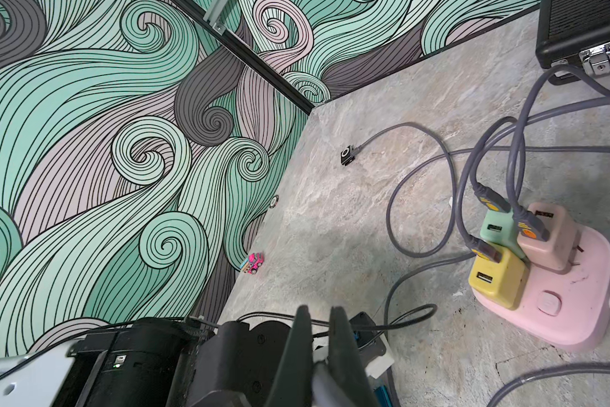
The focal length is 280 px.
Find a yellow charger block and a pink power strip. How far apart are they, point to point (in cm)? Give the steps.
Yellow charger block: pixel (498, 281), depth ≈ 23.8 cm
Pink power strip: pixel (562, 310), depth ≈ 22.9 cm
Difference in the image plane ≈ 5.0 cm
Depth difference = 23.8 - 22.9 = 0.9 cm
Total distance = sqrt(difference in the image plane^2 + depth difference^2) = sqrt(5.0^2 + 0.9^2) = 5.1 cm
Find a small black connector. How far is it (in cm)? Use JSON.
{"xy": [348, 155], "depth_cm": 60.9}
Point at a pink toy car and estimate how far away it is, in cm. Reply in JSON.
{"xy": [253, 263], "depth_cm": 66.7}
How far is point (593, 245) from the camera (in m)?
0.236
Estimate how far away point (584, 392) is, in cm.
21.8
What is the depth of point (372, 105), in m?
0.656
